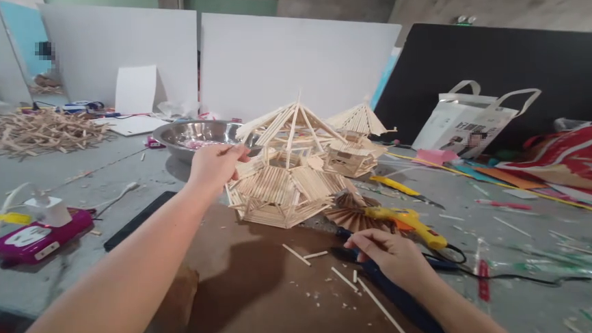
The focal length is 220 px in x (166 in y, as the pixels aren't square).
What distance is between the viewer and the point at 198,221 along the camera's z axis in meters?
0.232

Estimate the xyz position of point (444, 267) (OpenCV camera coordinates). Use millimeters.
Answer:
(230, 212, 407)

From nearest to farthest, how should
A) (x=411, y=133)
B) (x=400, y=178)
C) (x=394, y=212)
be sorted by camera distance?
(x=394, y=212), (x=400, y=178), (x=411, y=133)

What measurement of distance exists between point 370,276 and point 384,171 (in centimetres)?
46.7

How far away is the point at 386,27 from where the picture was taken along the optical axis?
81.5 cm

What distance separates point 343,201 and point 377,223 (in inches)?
3.19

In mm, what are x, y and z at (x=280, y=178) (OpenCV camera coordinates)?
(-29, 27, 369)

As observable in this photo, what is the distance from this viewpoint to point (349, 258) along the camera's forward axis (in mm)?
374

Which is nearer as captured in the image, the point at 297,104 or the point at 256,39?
the point at 297,104

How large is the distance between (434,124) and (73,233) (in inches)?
45.10

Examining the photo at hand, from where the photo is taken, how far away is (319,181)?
40.0cm

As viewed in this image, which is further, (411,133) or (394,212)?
(411,133)

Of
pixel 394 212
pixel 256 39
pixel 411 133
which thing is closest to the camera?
pixel 394 212

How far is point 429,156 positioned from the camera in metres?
0.831

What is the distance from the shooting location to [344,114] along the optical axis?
635mm

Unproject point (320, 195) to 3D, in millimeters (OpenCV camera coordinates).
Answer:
(38, 65, 384)

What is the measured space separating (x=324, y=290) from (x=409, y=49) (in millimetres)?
1052

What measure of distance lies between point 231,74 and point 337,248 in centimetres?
98.4

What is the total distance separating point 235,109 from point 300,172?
0.828m

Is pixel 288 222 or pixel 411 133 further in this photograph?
pixel 411 133

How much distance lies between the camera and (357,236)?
0.317 m

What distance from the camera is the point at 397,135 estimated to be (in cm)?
108.3

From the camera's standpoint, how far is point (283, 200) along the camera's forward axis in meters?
0.352
